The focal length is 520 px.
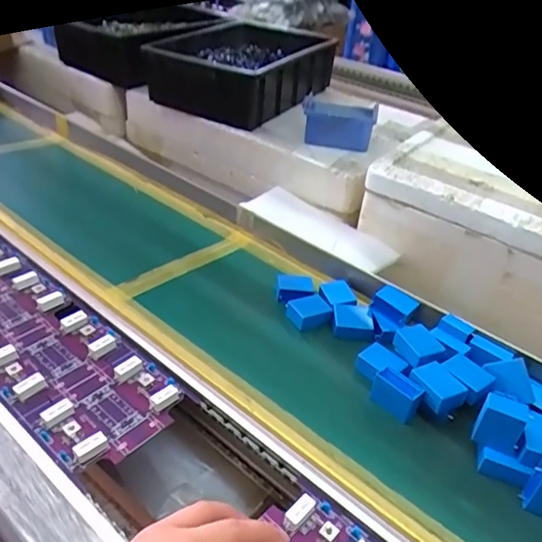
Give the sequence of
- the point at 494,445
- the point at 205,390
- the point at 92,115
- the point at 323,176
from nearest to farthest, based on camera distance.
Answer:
the point at 494,445 → the point at 205,390 → the point at 323,176 → the point at 92,115

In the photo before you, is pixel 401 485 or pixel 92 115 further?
pixel 92 115

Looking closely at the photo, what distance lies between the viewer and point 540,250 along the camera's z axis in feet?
1.728

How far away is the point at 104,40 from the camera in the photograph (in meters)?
0.731

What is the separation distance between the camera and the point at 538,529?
38.4cm

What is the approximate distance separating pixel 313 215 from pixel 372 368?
28.5 centimetres

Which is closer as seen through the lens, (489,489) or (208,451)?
(489,489)

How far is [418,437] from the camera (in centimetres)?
40.5

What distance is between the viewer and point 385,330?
476 mm

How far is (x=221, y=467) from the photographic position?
0.461m

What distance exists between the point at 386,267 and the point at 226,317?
0.217 meters

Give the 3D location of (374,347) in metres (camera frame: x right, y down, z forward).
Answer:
(0.090, 0.067, 0.454)

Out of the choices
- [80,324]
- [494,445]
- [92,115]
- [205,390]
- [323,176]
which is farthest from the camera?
[92,115]

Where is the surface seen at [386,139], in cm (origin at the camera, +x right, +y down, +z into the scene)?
(16.6, -18.8, 74.6)

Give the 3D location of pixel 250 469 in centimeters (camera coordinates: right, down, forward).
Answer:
(-1.6, 15.7, 41.3)

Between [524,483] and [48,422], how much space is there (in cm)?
34.5

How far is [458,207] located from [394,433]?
0.272 m

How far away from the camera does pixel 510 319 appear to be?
593 mm

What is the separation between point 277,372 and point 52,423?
0.198 m

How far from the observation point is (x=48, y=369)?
44.2cm

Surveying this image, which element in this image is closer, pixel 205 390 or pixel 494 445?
pixel 494 445

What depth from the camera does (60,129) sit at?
2.598 ft

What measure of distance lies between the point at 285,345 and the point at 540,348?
0.305m
